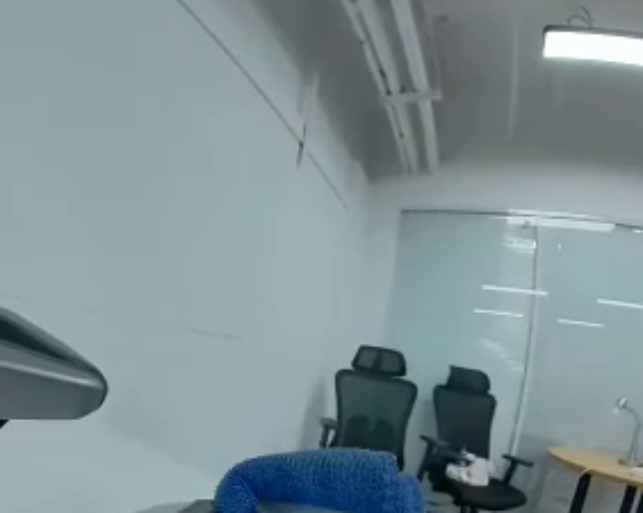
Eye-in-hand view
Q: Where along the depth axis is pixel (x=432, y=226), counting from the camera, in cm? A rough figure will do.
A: Approximately 287 centimeters
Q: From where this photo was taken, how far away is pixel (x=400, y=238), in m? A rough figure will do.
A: Approximately 2.92 meters
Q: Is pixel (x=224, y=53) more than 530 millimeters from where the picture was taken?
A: Yes
